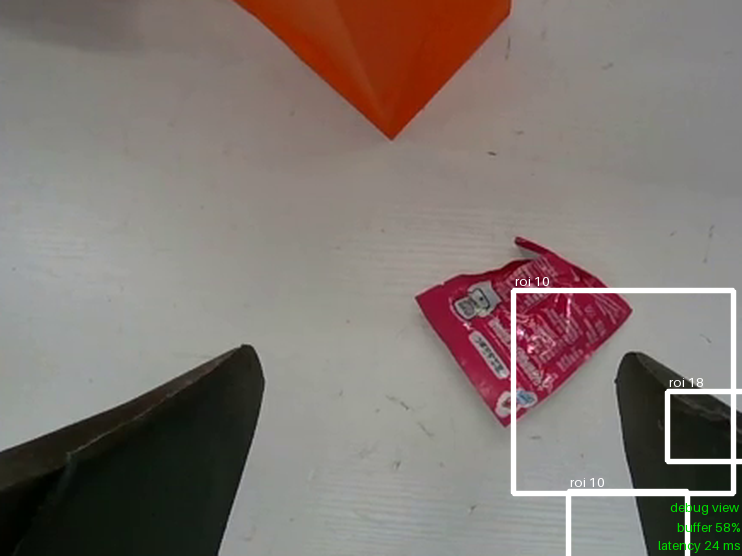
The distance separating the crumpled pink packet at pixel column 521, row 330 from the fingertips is 242 mm.
